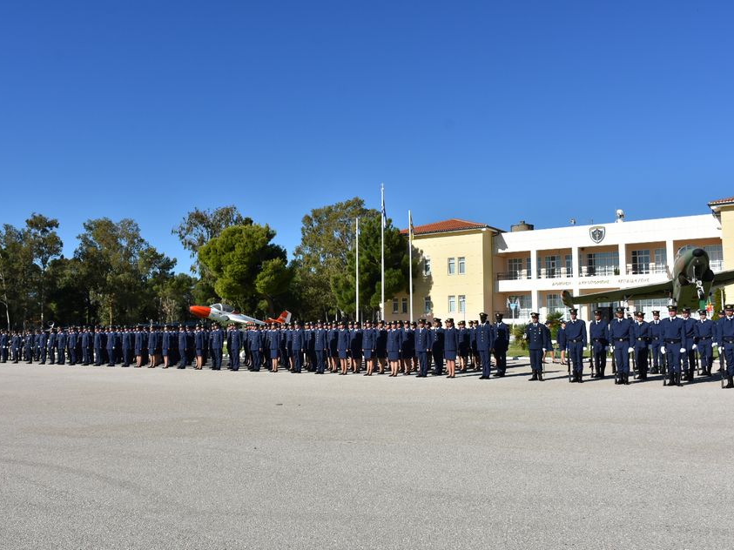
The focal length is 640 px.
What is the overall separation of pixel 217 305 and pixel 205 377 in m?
19.7

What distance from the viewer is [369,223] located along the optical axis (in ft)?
162

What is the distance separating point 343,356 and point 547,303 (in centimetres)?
3096

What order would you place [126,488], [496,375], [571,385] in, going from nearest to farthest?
[126,488]
[571,385]
[496,375]

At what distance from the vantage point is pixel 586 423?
29.8ft

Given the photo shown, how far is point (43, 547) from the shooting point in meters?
4.22

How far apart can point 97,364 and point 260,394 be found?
15.4 meters

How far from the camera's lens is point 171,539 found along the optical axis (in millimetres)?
4356

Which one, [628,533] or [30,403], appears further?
[30,403]

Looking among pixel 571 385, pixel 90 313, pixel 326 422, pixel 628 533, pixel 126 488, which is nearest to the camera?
pixel 628 533

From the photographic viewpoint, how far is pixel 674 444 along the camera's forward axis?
7442 millimetres

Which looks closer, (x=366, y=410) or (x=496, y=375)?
(x=366, y=410)

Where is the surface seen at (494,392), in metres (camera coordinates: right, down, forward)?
(2.71, 2.50, 13.72)

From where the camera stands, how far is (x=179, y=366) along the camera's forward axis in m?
23.8

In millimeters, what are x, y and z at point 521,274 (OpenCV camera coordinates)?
(11860, -32, 49298)

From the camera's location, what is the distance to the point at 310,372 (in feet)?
68.3

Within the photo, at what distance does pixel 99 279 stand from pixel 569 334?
4936 cm

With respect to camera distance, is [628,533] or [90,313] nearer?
[628,533]

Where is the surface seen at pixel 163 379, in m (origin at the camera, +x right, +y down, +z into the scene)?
(-5.76, 2.97, 17.96)

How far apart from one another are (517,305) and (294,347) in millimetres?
30671

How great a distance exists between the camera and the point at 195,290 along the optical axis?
2152 inches

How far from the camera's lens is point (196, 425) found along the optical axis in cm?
918

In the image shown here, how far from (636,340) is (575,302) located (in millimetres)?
8349
